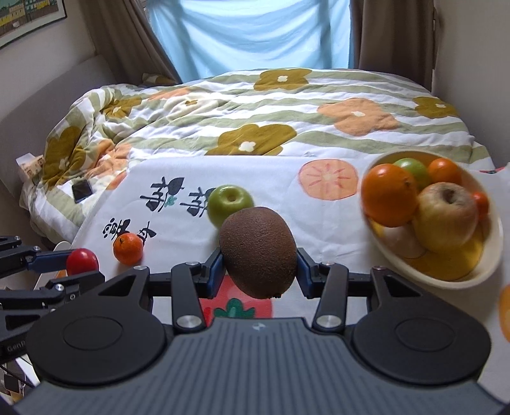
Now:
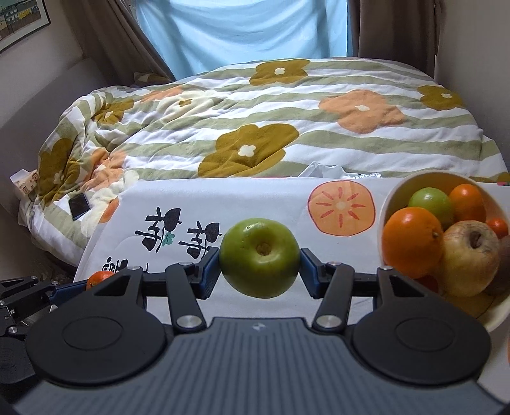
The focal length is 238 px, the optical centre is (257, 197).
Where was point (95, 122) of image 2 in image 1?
[103, 115]
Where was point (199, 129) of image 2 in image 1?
[203, 126]
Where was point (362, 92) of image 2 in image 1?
[359, 100]
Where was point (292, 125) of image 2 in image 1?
[290, 126]
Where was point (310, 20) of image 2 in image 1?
[314, 33]
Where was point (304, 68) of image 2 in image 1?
[305, 76]
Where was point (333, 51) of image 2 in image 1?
[335, 63]
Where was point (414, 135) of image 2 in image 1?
[406, 139]
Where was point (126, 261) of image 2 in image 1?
[128, 220]
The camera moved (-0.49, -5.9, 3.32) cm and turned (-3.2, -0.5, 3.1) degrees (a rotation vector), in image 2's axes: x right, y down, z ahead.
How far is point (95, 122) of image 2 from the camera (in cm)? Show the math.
Same point in image 1: (103, 115)
Lens distortion: too large to triangulate
Estimated depth ~ 89.6 cm
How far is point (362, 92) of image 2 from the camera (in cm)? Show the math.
Same point in image 1: (359, 100)
Lens distortion: too large to triangulate
Estimated depth ~ 76.8 cm
